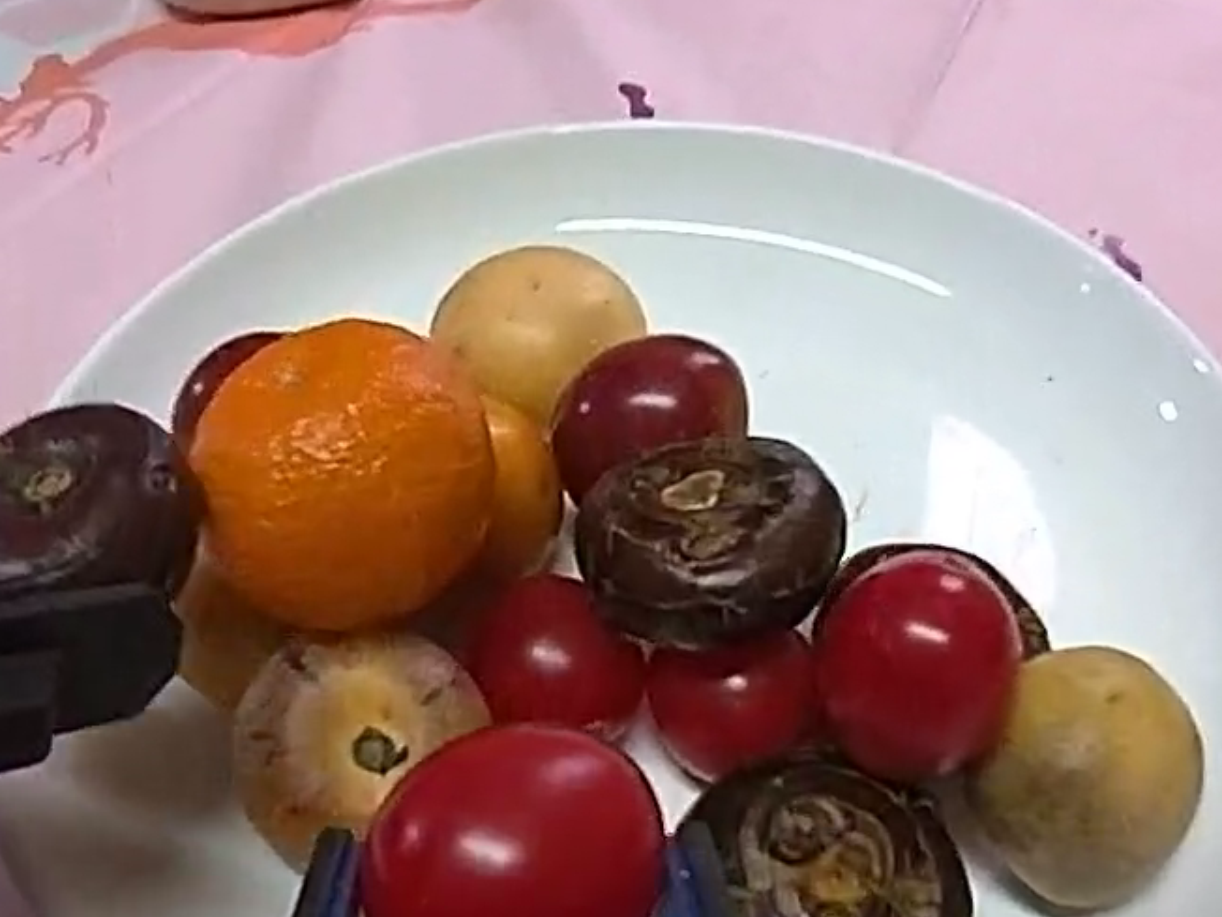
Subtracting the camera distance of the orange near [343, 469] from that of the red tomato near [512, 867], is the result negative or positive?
negative
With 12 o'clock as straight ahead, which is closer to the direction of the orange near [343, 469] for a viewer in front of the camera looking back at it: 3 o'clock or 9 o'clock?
3 o'clock
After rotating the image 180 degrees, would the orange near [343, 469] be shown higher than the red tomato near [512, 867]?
no
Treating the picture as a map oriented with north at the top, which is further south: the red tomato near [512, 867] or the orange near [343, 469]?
the red tomato
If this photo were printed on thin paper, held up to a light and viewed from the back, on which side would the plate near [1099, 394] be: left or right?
left
